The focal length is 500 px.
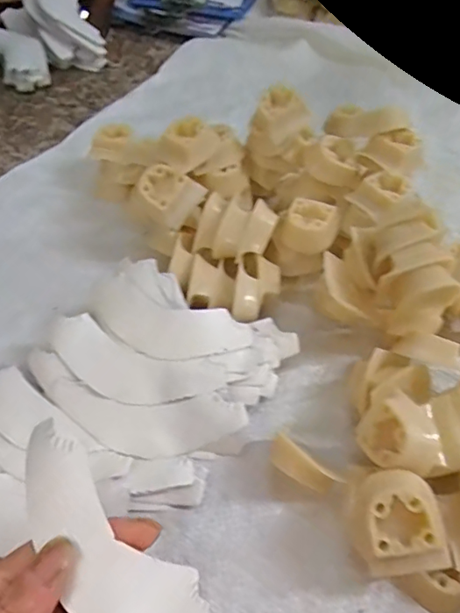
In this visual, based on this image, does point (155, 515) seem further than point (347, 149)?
No

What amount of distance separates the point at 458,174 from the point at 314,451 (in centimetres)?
32.0

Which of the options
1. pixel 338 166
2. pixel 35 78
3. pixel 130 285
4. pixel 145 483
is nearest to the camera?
pixel 145 483

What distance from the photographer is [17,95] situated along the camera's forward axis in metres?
0.556

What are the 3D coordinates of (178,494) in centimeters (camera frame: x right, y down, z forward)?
(-2.9, 10.6, 28.7)

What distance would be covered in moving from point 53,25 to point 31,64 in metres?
0.055

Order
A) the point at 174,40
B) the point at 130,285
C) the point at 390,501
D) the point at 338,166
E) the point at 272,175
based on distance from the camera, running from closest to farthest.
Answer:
the point at 390,501
the point at 130,285
the point at 338,166
the point at 272,175
the point at 174,40

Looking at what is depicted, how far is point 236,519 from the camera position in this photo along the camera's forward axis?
0.287 meters

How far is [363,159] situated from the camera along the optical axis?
38.2 cm

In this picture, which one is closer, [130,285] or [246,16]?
[130,285]

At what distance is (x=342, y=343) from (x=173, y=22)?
1.586 feet

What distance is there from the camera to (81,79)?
0.569 metres

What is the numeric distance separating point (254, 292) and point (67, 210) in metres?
0.196

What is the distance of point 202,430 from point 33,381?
0.112 m

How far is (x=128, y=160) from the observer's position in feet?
1.402

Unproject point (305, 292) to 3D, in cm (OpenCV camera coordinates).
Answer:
(5.8, -1.1, 38.5)

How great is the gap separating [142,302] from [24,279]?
121mm

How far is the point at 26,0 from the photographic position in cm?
59.1

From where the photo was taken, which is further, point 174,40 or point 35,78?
point 174,40

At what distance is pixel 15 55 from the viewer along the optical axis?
1.850 feet

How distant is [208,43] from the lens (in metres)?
0.586

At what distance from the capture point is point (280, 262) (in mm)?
373

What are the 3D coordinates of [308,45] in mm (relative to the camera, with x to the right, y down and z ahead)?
(95, -313, 596)
